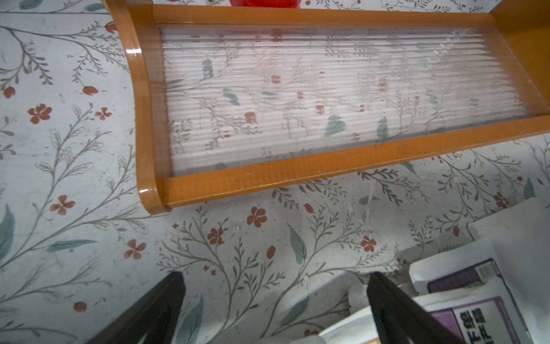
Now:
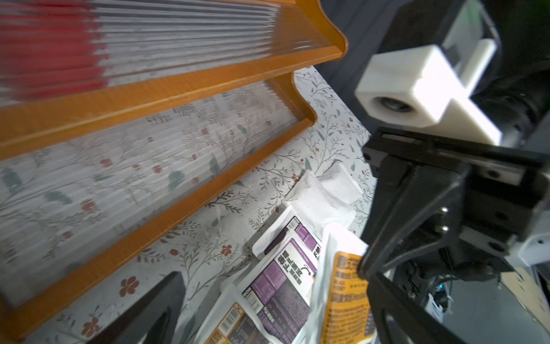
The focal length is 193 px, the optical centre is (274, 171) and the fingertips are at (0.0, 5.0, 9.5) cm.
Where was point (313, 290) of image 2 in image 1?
out of view
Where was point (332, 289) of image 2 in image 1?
out of view
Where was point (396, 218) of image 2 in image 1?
out of view
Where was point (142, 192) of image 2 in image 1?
[297, 124]
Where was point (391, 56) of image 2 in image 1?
out of view
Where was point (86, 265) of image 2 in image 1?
[233, 169]
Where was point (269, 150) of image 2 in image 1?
[465, 140]
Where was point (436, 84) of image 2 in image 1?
out of view
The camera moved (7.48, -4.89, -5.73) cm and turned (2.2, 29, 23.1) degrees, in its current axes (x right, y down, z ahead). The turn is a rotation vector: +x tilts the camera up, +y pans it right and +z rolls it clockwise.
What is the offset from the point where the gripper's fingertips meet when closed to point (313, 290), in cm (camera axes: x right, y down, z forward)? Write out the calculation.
Match in image 1: out of view, so can't triangulate
Depth: about 11.5 cm
Right of the camera: about 2.3 cm
Down from the camera: about 6.6 cm
Offset = (right, down, depth) - fingertips = (2.3, 6.6, 11.5) - (0.0, 5.0, 9.5) = (2.3, 1.6, 2.0) cm
Is that point where the fingertips would close? no
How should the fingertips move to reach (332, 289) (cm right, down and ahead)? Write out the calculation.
Match in image 1: out of view, so can't triangulate
Depth: about 11.1 cm
Right of the camera: about 3.3 cm
Down from the camera: about 6.3 cm
Offset = (right, down, depth) - fingertips = (3.3, 6.3, 11.1) - (0.0, 5.0, 9.5) = (3.3, 1.3, 1.6) cm
Is that point where the fingertips would close? no
